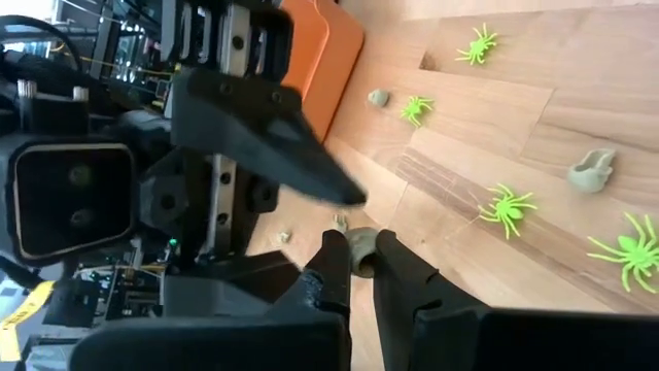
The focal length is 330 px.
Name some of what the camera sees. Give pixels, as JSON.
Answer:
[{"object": "tan skull", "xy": [359, 247]}]

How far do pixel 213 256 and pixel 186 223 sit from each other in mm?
21

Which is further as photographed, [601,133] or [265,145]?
[601,133]

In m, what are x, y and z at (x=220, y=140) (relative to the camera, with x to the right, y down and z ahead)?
(-0.042, -0.018, 0.126)

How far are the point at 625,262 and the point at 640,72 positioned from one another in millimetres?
92

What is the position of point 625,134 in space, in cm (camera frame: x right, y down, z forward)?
(14.3, -2.6, 16.0)

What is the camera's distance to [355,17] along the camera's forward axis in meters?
0.437

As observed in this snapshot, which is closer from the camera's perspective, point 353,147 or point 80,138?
point 80,138

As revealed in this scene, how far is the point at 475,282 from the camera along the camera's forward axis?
8.32 inches

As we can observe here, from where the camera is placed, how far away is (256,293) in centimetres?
13.0

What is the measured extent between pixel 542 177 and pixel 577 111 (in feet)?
0.130

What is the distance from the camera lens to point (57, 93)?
163 mm

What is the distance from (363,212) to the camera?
0.329 metres

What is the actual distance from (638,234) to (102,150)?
0.236 m

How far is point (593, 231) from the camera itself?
0.163 meters

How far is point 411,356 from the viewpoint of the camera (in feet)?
0.219

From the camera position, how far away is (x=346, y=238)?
0.096m

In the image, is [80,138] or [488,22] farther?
[488,22]
